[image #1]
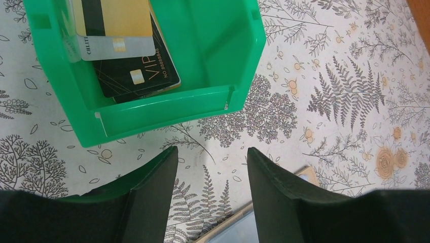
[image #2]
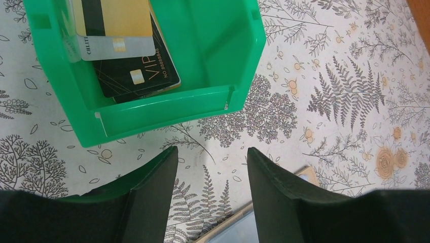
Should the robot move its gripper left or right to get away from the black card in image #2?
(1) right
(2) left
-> 1
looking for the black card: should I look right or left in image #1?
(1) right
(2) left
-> 2
